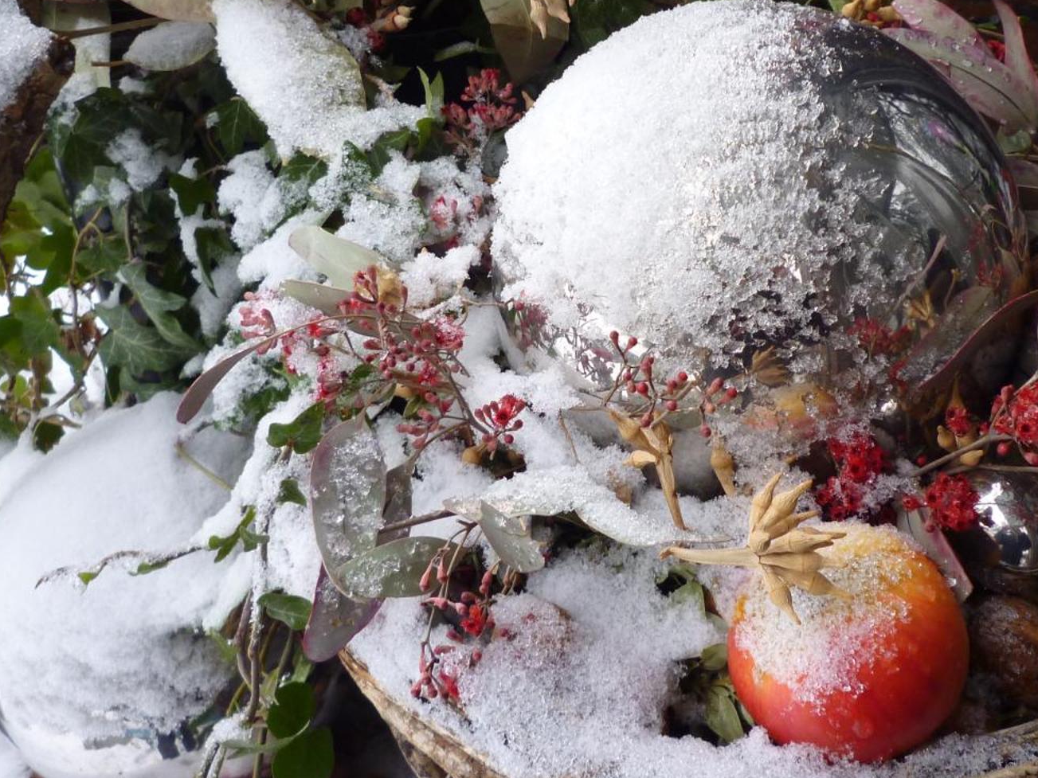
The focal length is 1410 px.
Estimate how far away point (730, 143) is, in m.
0.512
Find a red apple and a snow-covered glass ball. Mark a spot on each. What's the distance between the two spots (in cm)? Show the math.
Red apple: at (853, 650), depth ≈ 46.7 cm
Snow-covered glass ball: at (756, 209), depth ≈ 50.7 cm
Offset across the image ≈ 15.1 cm
Depth offset = 50.7 - 46.7 = 4.0 cm
Straight-line distance = √(offset across the image² + depth offset²) = √(15.1² + 4.0²) = 15.6 cm
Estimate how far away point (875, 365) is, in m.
0.524
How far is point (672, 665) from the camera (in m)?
0.525
